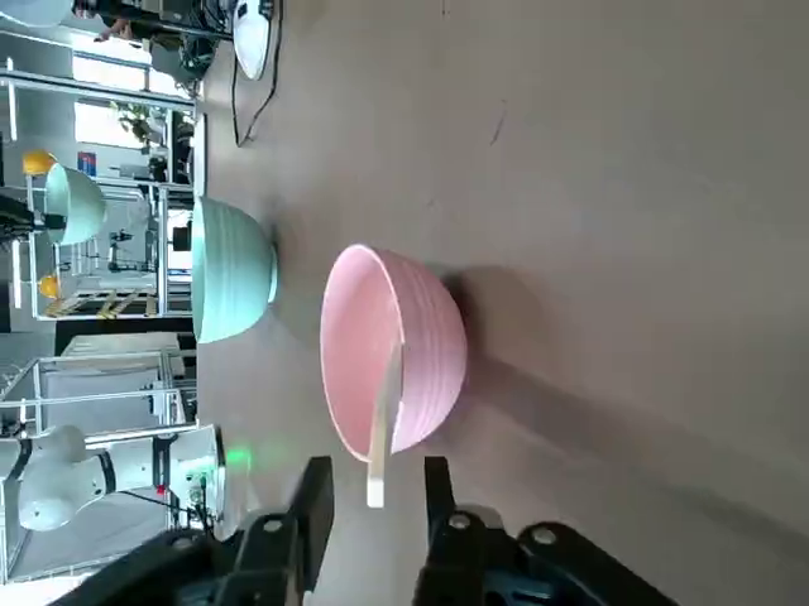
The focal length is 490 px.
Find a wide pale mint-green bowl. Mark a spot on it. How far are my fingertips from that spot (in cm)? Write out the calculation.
Where the fingertips would meet: pixel (379, 476), depth ≈ 15.6 cm
Wide pale mint-green bowl: pixel (234, 264), depth ≈ 59.7 cm
Forward = object depth − fingertip depth = 59.7 − 15.6 = 44.1 cm
Right of the fingertips ≈ -20.1 cm
Down from the fingertips ≈ -10.4 cm
Total distance = √(forward² + right² + down²) = √(44.1² + (-20.1)² + (-10.4)²) = 49.6 cm
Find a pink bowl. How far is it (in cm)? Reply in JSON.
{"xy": [358, 312], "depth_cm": 32.2}
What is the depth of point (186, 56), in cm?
136.2
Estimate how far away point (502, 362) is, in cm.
25.1
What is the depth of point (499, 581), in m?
0.097
